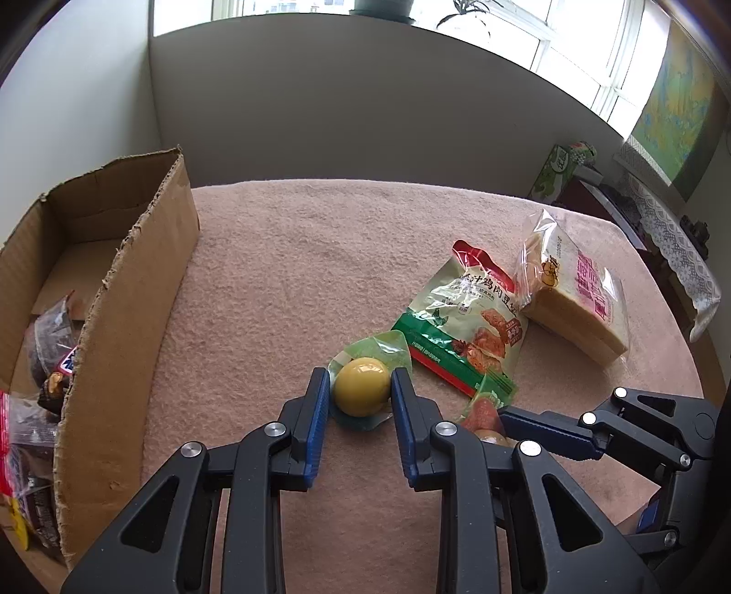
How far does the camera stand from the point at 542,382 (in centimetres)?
14.1

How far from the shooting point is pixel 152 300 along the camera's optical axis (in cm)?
10.5

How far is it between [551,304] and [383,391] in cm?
11.8

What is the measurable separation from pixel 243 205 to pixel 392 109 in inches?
20.72

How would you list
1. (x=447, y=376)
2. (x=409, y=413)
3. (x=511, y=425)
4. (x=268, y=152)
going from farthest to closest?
1. (x=268, y=152)
2. (x=447, y=376)
3. (x=511, y=425)
4. (x=409, y=413)

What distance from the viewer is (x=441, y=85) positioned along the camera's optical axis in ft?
1.590

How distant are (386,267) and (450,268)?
40 millimetres

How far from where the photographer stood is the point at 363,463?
0.353 feet

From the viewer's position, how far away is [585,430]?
0.084 meters

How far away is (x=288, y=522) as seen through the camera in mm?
86

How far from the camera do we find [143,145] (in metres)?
0.377

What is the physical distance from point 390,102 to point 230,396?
647mm

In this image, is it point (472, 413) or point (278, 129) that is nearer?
point (472, 413)

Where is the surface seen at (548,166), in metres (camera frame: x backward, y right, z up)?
(-0.677, 0.607, 0.442)

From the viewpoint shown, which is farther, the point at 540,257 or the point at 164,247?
the point at 540,257

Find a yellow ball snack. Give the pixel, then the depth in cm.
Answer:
(362, 386), 11.0 cm

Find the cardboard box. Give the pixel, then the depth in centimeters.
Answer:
[133,293], 8.6 centimeters

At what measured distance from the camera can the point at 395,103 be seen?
0.517 metres

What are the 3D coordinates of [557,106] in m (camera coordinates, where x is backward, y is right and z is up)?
(-0.512, 0.573, 0.574)
